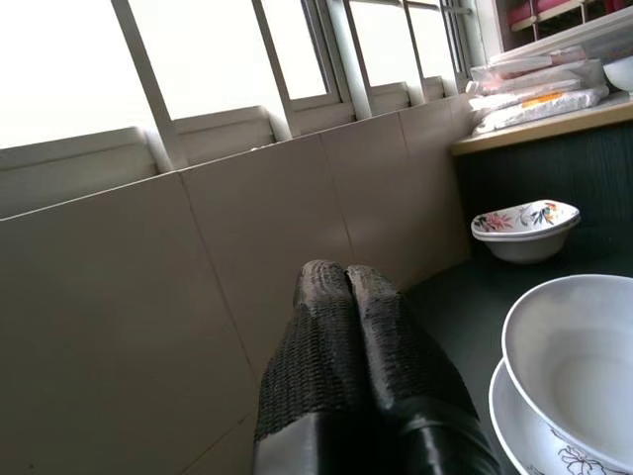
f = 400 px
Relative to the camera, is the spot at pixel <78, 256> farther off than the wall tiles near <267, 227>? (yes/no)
No
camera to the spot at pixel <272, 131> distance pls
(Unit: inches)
Depth: 21.2 in.
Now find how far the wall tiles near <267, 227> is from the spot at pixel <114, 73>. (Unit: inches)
Around 8.4 in, point to point.
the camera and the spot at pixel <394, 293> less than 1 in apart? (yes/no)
No
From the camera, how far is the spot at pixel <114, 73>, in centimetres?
I'd estimate 39.9 cm.
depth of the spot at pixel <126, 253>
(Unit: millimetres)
Estimated at 307 mm.
